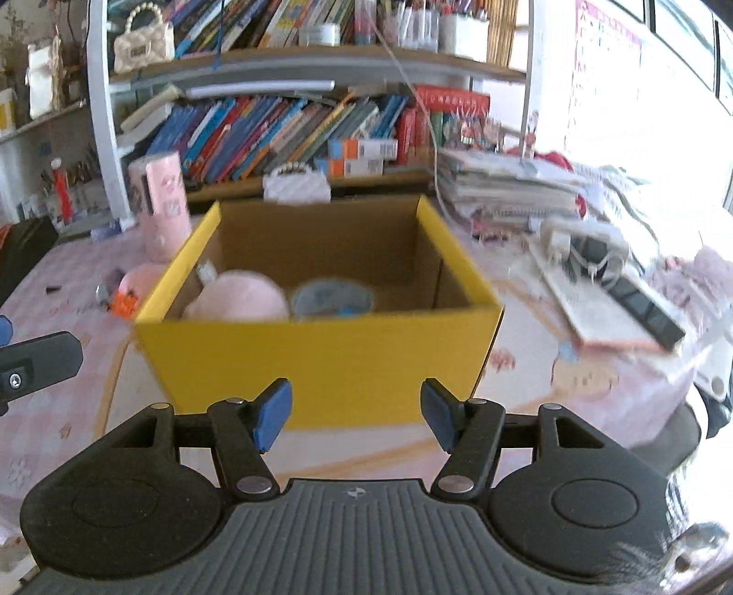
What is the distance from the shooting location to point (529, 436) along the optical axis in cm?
7.9

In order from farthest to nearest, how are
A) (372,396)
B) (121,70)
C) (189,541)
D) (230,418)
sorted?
(121,70) > (372,396) > (230,418) > (189,541)

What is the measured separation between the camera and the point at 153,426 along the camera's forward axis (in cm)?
7.5

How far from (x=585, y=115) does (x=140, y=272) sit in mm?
1491

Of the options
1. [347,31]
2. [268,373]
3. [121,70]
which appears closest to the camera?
[268,373]

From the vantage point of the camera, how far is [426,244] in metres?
0.353

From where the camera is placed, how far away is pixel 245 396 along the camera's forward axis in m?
0.228

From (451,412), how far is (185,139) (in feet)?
2.488

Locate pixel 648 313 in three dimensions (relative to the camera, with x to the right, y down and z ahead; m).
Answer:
(0.432, 0.013, 0.365)

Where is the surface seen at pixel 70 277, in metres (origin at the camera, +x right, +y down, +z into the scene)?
(-0.501, -0.049, 0.450)

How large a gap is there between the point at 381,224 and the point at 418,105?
0.509m

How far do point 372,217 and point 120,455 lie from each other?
0.356 meters

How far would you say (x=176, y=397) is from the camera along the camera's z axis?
0.226 m

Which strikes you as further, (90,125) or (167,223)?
(90,125)

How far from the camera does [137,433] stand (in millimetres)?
70

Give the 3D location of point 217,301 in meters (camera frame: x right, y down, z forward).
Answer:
(-0.097, -0.002, 0.231)

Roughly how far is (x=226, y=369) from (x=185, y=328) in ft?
0.132

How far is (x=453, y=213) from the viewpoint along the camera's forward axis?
638mm

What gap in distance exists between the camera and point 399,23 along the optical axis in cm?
49.4

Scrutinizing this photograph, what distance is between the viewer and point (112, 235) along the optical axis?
561 mm

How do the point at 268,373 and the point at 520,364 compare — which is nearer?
the point at 268,373

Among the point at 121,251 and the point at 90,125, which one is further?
the point at 90,125

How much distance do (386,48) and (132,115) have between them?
0.538 meters
